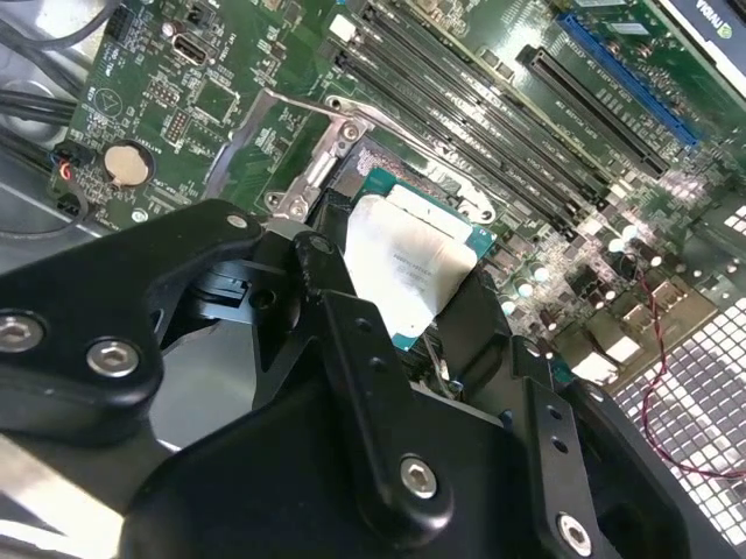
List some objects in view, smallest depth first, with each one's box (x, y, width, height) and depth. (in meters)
1. black cable: [0, 179, 90, 62]; 0.209 m
2. black cable: [0, 89, 77, 23]; 0.216 m
3. green computer motherboard: [68, 0, 678, 340]; 0.219 m
4. black cable: [0, 102, 72, 25]; 0.220 m

